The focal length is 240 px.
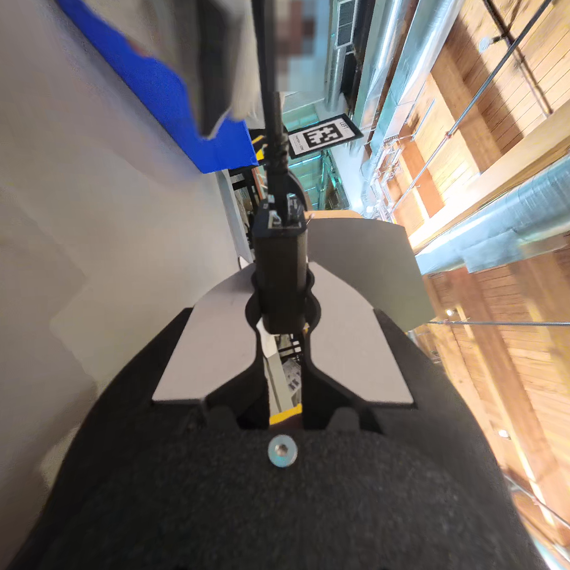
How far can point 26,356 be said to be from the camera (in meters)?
0.09

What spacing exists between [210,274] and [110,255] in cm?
16.7

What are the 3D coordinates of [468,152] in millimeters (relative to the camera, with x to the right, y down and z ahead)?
(2215, -1603, 2885)

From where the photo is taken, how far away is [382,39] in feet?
10.44

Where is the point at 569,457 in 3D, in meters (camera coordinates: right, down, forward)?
(3.697, 2.249, 3.110)

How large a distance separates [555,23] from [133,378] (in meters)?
3.79

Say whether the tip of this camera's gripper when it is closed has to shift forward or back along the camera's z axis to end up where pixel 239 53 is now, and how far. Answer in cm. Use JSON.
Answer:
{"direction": "back", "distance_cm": 5.4}

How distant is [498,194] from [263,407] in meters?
3.42

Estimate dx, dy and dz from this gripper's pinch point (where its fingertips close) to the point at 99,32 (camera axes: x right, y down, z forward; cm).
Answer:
(-15.4, -20.1, 5.6)

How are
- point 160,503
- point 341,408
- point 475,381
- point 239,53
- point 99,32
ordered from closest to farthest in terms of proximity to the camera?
point 160,503
point 341,408
point 239,53
point 99,32
point 475,381

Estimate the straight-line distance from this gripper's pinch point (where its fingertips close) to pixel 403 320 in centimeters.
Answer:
50.2

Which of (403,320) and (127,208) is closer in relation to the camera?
(127,208)

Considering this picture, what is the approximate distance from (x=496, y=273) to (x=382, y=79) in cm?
340.3

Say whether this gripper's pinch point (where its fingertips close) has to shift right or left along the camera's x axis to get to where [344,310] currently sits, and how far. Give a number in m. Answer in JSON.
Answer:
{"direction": "right", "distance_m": 0.024}

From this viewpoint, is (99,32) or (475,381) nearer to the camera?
(99,32)

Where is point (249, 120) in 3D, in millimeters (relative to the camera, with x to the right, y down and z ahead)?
(-166, -772, 1125)

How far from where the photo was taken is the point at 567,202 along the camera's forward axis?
5.166 ft

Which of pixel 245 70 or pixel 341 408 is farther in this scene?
pixel 245 70

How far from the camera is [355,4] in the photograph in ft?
12.53

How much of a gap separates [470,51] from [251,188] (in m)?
3.06

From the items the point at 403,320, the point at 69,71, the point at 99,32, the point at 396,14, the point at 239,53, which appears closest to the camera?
the point at 239,53

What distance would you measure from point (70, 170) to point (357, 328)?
18.5 centimetres

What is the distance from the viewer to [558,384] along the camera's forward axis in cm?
294.7

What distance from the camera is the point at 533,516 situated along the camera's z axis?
3.76m

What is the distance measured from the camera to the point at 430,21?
2477 millimetres

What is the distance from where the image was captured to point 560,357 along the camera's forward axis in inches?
96.02

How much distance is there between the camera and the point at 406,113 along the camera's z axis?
364.2 centimetres
